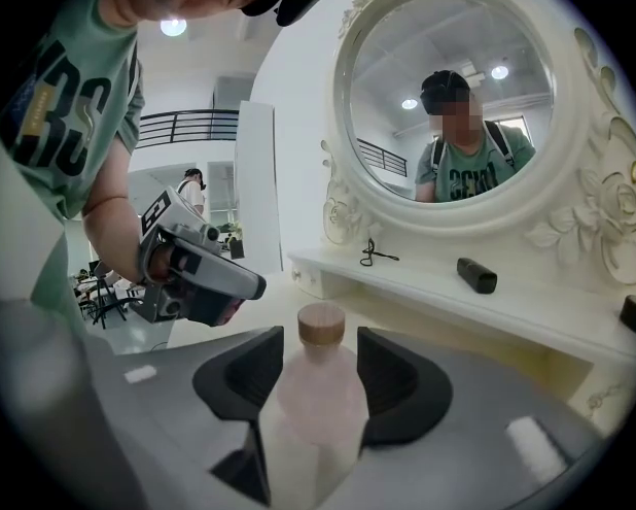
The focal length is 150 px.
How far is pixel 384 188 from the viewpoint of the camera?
290 millimetres

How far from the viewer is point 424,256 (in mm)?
229

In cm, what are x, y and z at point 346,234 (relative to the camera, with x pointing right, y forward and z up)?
(7.0, 38.2, 5.1)

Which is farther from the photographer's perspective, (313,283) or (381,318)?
(313,283)

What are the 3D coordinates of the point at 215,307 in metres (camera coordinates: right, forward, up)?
(-0.108, 0.144, -0.056)

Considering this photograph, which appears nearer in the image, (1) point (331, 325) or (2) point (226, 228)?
(1) point (331, 325)

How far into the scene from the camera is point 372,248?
31.8 cm

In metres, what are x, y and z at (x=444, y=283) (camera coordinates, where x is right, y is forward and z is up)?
(0.177, 0.183, -0.041)

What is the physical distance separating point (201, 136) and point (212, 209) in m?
1.466

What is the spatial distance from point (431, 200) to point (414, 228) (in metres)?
0.060

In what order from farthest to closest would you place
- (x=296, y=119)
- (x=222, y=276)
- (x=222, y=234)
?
(x=222, y=234) > (x=296, y=119) > (x=222, y=276)

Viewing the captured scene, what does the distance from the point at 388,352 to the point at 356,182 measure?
13.36 inches

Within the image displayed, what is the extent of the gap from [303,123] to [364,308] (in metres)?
0.710

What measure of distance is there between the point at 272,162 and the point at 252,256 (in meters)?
0.610

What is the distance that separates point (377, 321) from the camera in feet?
0.926

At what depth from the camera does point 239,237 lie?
36.14 inches

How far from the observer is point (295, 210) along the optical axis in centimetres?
70.9

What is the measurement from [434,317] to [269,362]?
0.994ft

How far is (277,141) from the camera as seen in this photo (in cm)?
83.8

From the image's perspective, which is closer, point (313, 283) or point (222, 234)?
point (313, 283)

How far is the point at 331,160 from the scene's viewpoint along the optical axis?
0.385m

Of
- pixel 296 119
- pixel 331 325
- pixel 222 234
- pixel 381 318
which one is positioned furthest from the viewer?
pixel 222 234

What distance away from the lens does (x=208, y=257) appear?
0.399 ft
